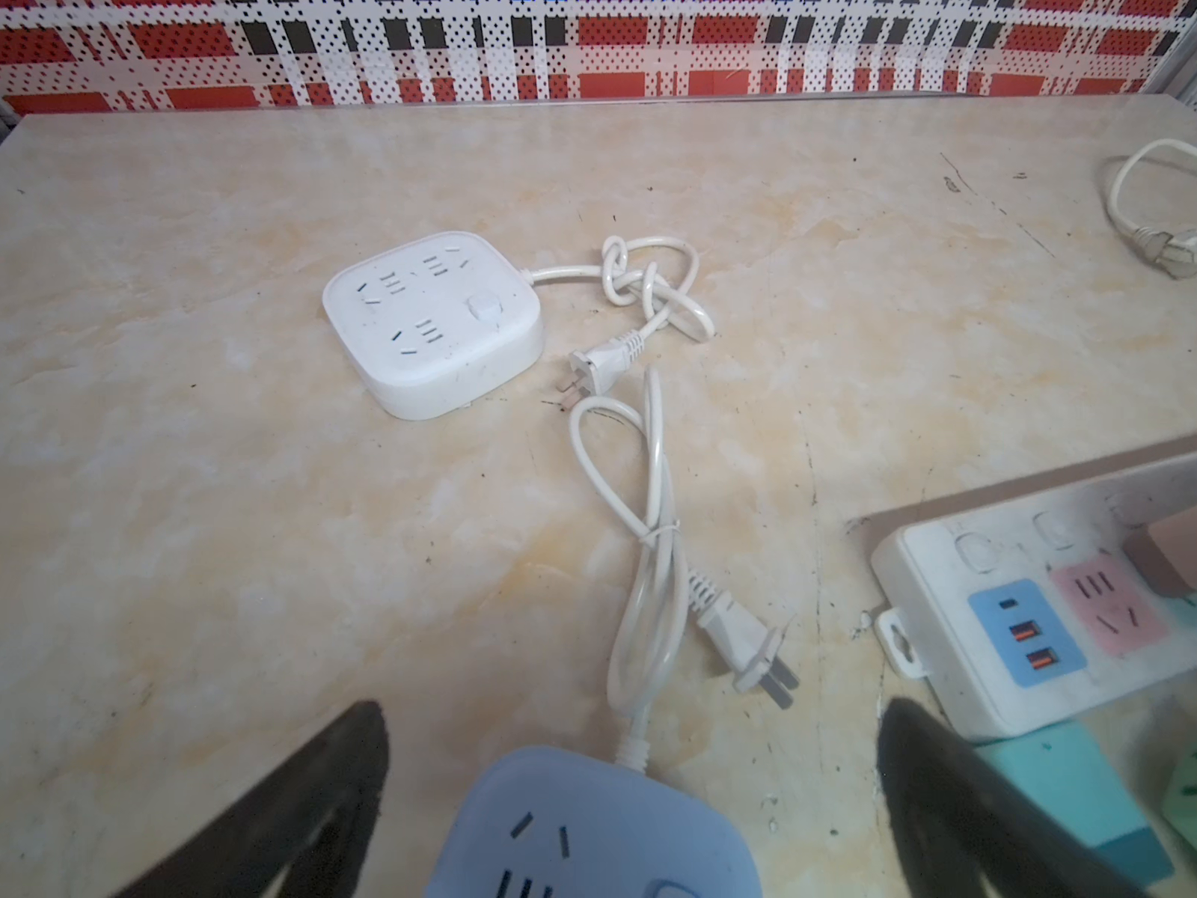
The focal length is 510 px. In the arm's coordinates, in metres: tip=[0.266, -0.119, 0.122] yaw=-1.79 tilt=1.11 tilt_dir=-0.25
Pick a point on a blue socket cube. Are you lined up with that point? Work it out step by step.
Blue socket cube: at (603, 824)
Going straight down, the gripper lands at: (610, 779)
Offset right in the image ≈ -0.002 m
Offset up in the image ≈ -0.012 m
Image right, in the arm's axes = (cos(yaw), sin(yaw)) = (cos(-1.79), sin(-1.79)) = (-0.217, -0.976)
Image up, in the arm's axes = (-sin(yaw), cos(yaw)) = (0.976, -0.217)
Move = offset right × image right + offset up × image up = -0.002 × (-0.217, -0.976) + (-0.012) × (0.976, -0.217) = (-0.011, 0.005) m
New position = tip + move = (0.266, -0.119) + (-0.011, 0.005) = (0.255, -0.114) m
Length of the move = √((-0.011)² + 0.005²) = 0.012 m
Lined up (within 0.02 m)? 0.012 < 0.02, so yes
